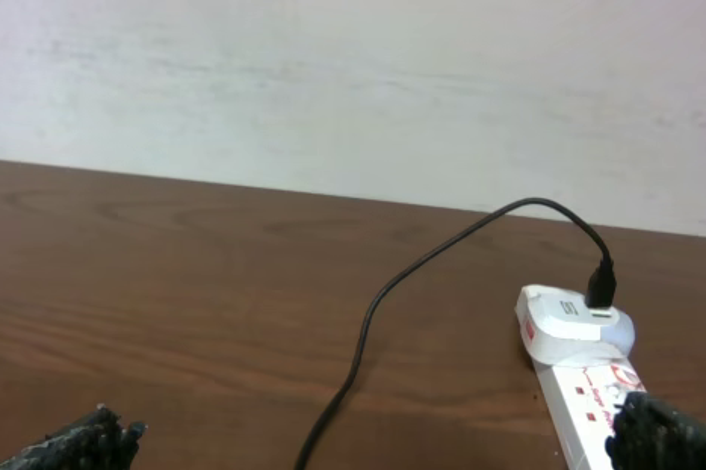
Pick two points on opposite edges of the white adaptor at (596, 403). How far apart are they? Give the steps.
Actual size ≈ 6.6 cm
Endpoints: (552, 419), (643, 387)
Size in pixels = sqrt((643 - 552)^2 + (419 - 387)^2) = 96 px
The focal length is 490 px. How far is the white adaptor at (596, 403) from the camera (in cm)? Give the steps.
Depth = focal length * actual size / size in pixels = 490 * 6.6 / 96 = 33.7 cm
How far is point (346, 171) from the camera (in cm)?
61.0
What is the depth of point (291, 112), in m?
0.58
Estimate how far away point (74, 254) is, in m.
0.46
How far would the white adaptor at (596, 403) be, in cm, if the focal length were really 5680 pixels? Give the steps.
Depth = focal length * actual size / size in pixels = 5680 * 6.6 / 96 = 390.5 cm
